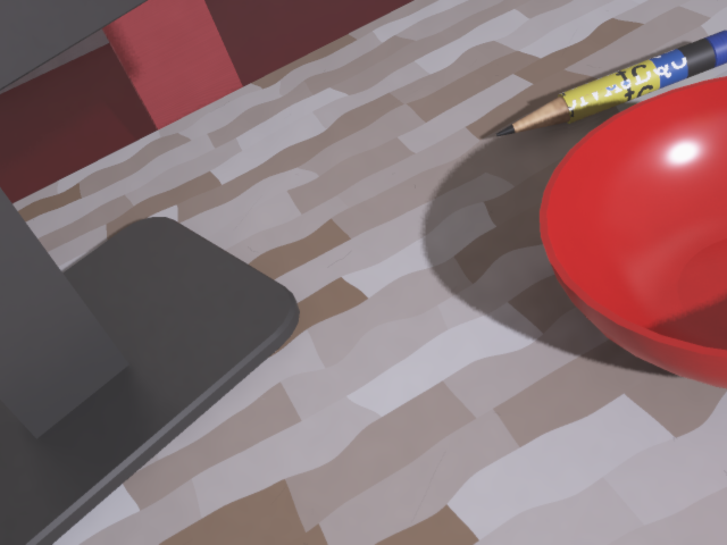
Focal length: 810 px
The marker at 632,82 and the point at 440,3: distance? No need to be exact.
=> approx. 227 millimetres
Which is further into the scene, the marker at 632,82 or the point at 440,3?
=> the point at 440,3
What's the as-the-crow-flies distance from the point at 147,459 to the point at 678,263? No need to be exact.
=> approx. 250 millimetres
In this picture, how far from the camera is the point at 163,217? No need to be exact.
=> approx. 500 millimetres
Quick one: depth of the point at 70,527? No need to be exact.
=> approx. 349 millimetres
